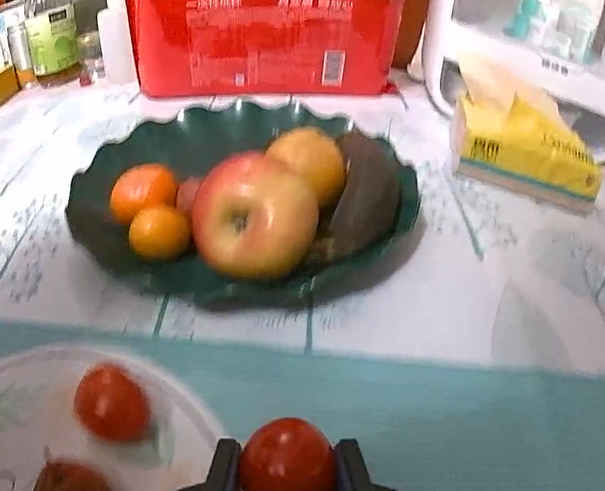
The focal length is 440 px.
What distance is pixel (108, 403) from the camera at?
159 millimetres.
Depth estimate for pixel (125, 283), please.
245 millimetres.
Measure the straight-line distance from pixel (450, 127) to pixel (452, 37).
101 millimetres.
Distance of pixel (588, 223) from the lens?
341 millimetres.
